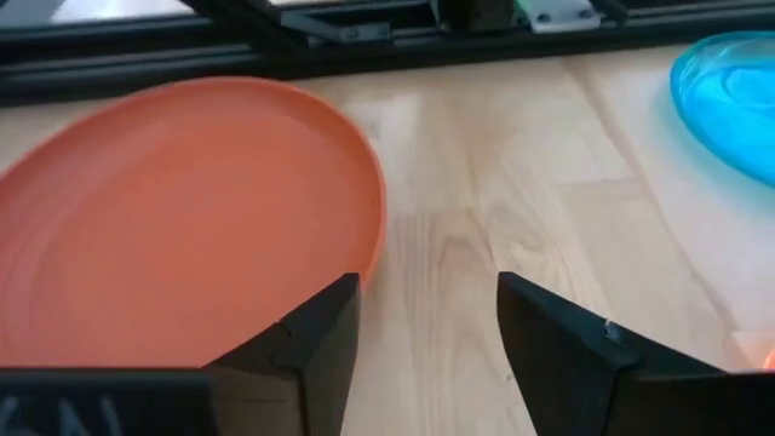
Operator: Do I correct left or right to get aligned with the translucent blue plate located at x=722, y=74?
Robot: right
Operator: Measured only along the gripper's pointing direction, how far away from the fingertips is the translucent blue plate located at x=722, y=74? Report lengths in mm.
Robot: 175
